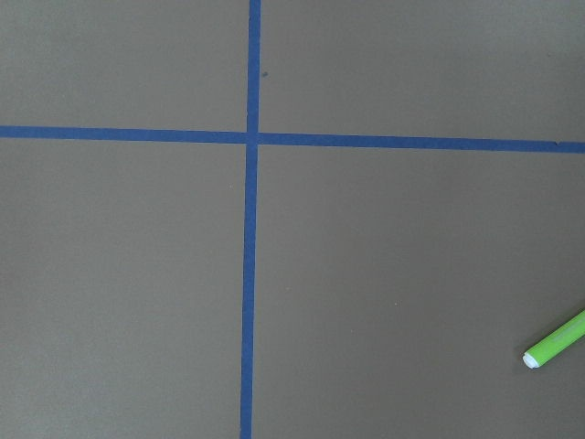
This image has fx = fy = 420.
Q1. Is the spot at (388, 55) less than 500 mm from the camera? Yes or no?
A1. Yes.

Q2. Please report the distance between the lens and the spot at (380, 179). Answer in millimeters.
A2. 369 mm.

Q3. From the camera, how far is the spot at (67, 378), in millimeters?
A3. 367 mm.

Q4. Please tell me the depth of the spot at (574, 390) as seen from the camera. Answer in millimeters.
A4. 377 mm.

Q5. Distance of the spot at (4, 18) relative to the spot at (380, 179), in millimeters?
A5. 351 mm.

Q6. At what distance from the camera does the spot at (379, 325) appear, in millimeters?
A6. 372 mm.

Q7. From the camera, how far is the spot at (4, 18), in millimeters?
A7. 359 mm.

Q8. Depth of the spot at (90, 252) from the viewer, in millimeters?
A8. 365 mm.

